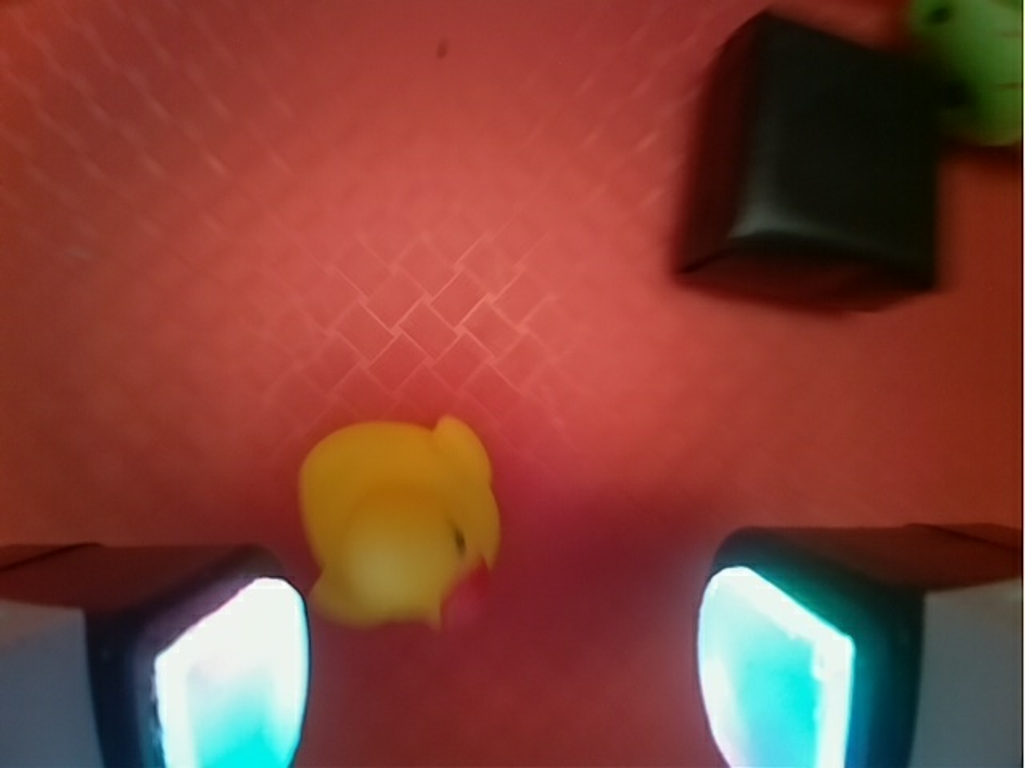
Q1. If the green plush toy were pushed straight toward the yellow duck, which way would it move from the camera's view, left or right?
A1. Left.

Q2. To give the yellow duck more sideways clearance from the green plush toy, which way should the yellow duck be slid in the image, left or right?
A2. Left.

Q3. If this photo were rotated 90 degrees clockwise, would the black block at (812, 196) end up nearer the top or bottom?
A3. Bottom.

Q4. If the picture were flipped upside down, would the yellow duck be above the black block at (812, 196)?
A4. Yes.

